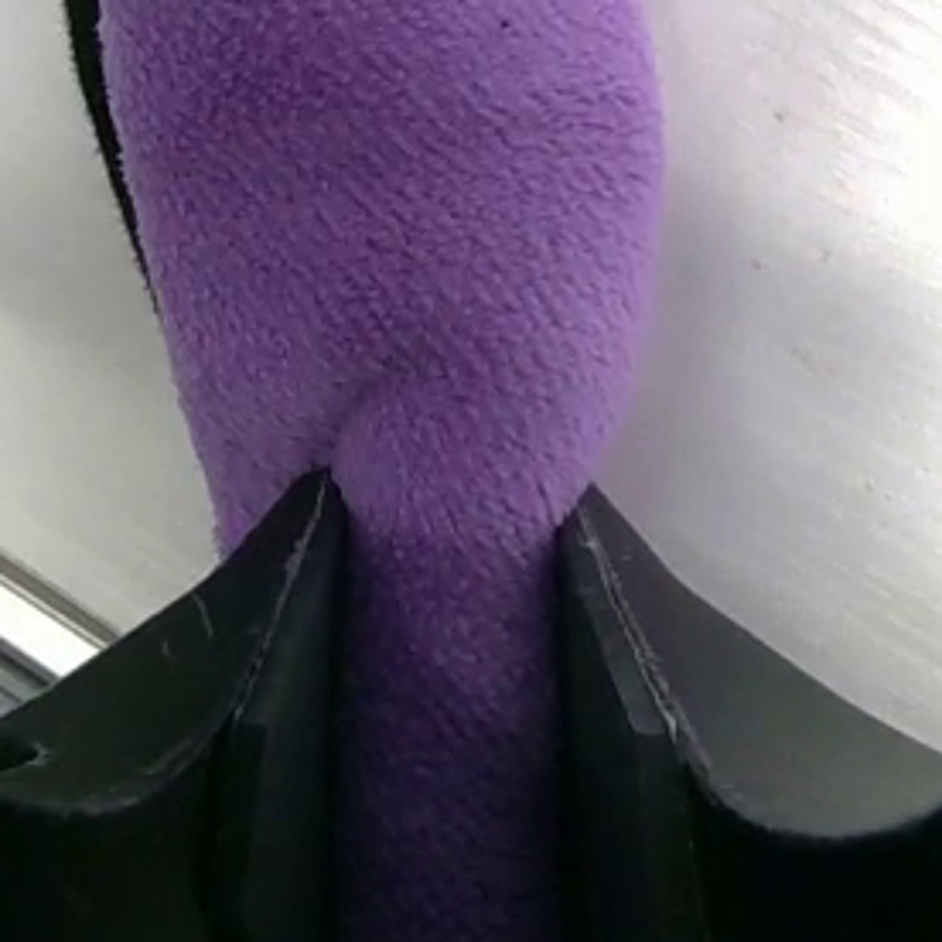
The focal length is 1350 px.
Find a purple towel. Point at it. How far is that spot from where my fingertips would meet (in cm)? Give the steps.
Where the fingertips would meet: at (451, 511), depth ≈ 14.9 cm
Purple towel: at (380, 73), depth ≈ 13.1 cm
Ahead = object depth − fingertip depth = 13.1 − 14.9 = -1.8 cm
Right of the fingertips ≈ -0.7 cm
Down from the fingertips ≈ -4.5 cm
Distance = √(ahead² + right² + down²) = √((-1.8)² + (-0.7)² + (-4.5)²) = 4.9 cm
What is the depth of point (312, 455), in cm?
14.0
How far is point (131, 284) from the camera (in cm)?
16.7
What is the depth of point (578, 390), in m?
0.132
